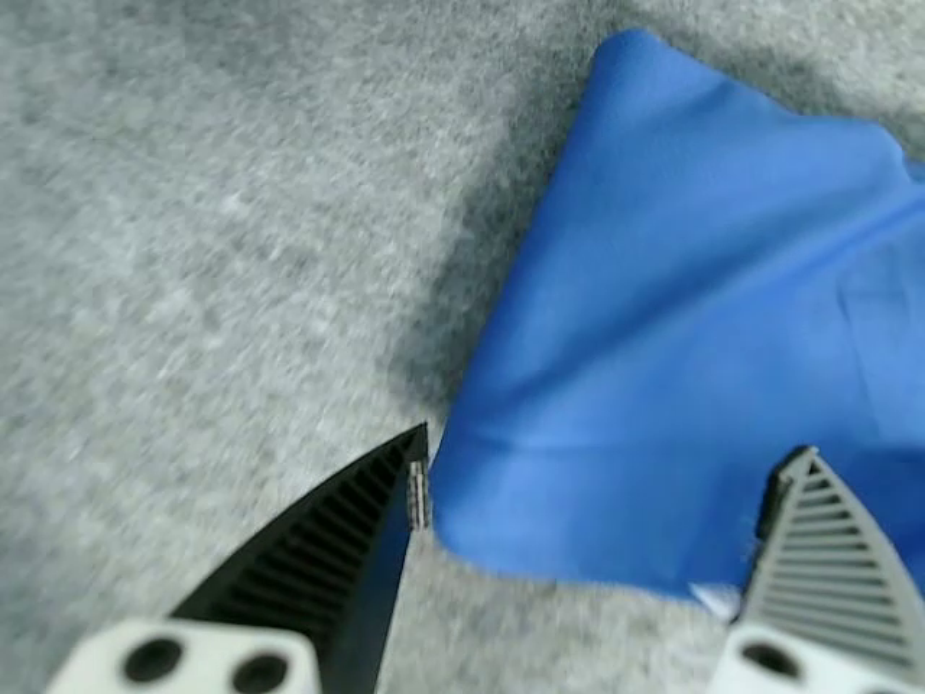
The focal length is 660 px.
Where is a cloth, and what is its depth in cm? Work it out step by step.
Location: (694, 320)
Edges: (677, 52), (677, 596)
Size in the image = 596 - 52 = 544 px
Real size ≈ 13.1 cm
Depth = focal length · real size / size in the image = 660 · 13.1 / 544 = 15.9 cm
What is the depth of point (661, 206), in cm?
15.2
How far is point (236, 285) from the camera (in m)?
0.19
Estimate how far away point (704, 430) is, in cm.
16.0
